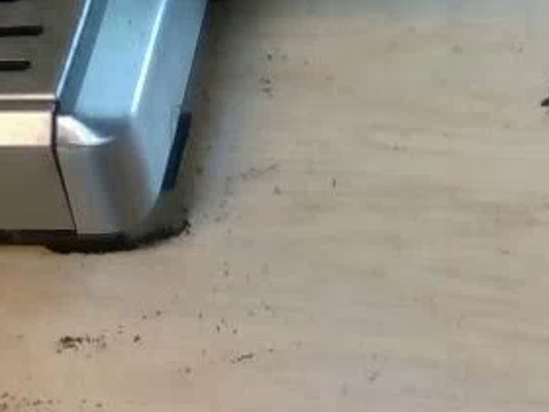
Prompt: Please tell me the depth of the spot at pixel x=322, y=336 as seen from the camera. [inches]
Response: About 15.8 inches

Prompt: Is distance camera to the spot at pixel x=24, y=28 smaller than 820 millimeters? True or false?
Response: True

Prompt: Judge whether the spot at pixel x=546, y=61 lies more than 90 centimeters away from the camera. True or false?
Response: False

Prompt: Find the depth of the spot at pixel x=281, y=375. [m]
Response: About 0.394 meters

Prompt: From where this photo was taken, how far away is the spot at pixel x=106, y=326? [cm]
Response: About 42.0 centimeters

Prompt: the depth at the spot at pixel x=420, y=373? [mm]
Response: About 384 millimeters

